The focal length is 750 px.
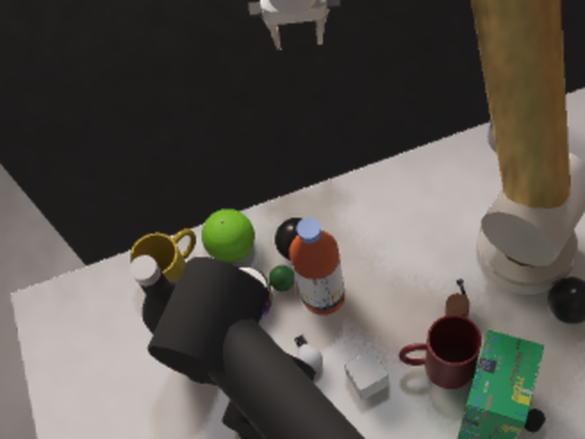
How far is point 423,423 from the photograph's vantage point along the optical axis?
100.6cm

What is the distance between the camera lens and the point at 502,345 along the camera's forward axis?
880 mm

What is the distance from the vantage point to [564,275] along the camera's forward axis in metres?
1.061

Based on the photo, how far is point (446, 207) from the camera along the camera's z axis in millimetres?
1172

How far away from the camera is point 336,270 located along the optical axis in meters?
1.012

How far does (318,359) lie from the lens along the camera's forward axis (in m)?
1.040

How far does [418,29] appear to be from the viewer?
152.9cm

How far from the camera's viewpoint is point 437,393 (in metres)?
1.025
